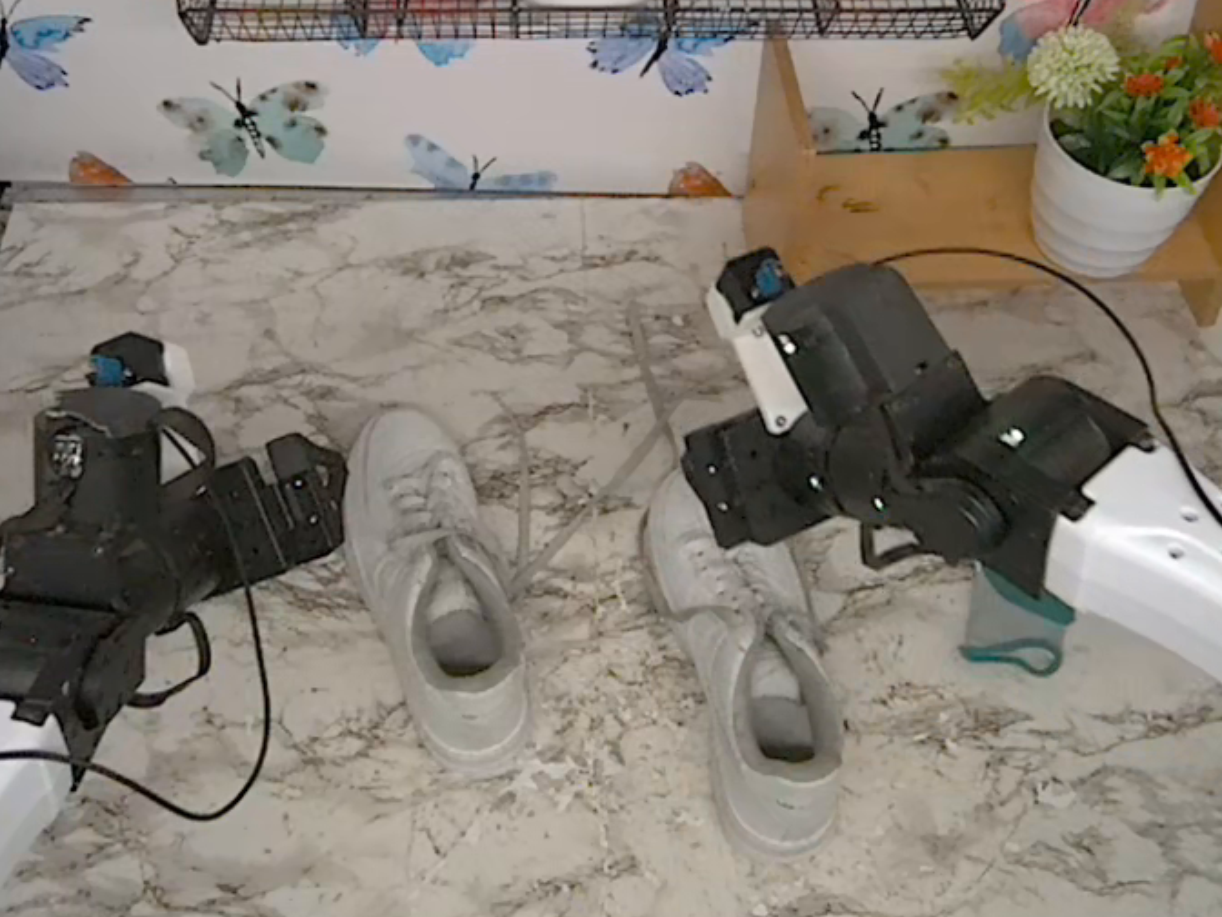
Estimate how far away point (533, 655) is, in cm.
95.3
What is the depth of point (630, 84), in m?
1.173
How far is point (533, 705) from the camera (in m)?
0.925
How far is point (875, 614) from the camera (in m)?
0.977
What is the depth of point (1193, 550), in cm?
51.6
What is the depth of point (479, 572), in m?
0.889
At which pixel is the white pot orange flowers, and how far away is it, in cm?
(1128, 135), 99.9 cm
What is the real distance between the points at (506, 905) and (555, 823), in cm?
5.9
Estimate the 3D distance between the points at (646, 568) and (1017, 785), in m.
0.283
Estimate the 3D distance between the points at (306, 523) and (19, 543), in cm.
16.3
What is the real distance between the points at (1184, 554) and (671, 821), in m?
0.463
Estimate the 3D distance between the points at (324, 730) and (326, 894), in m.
0.107
